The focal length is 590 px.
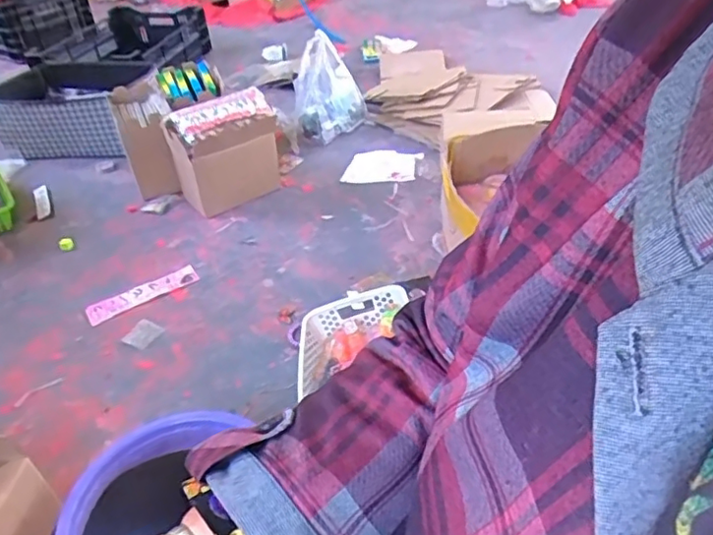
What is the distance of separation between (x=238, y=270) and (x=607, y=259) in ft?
3.830

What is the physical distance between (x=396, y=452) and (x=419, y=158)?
4.542 ft

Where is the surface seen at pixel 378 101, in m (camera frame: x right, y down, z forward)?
(0.069, -0.532, 1.897)

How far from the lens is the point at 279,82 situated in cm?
213.6

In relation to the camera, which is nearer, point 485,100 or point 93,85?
point 485,100

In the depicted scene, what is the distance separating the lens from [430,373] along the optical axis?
1.172 ft

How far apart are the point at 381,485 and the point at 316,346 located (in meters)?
0.714

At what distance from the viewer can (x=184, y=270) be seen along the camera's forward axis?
4.388 ft

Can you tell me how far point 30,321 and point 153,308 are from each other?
0.835 feet

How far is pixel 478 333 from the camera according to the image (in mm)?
270

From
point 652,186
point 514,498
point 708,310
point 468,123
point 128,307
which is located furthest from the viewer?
point 468,123

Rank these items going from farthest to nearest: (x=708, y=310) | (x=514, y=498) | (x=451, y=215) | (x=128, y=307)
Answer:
(x=128, y=307) → (x=451, y=215) → (x=514, y=498) → (x=708, y=310)

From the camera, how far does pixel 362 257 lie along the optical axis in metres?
1.325

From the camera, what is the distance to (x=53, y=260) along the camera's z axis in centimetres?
141.6

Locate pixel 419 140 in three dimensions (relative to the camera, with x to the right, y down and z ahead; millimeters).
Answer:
(182, -369, 1712)

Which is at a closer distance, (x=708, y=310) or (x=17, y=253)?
(x=708, y=310)

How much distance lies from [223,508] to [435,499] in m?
0.115

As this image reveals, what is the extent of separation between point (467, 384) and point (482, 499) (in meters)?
0.074

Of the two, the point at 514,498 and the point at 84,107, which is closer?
the point at 514,498

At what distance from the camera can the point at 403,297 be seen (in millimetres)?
1029

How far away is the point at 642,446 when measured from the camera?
14.9cm

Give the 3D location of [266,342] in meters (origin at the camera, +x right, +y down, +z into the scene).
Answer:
(-0.176, 0.147, 1.152)

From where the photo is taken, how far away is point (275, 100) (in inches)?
78.00
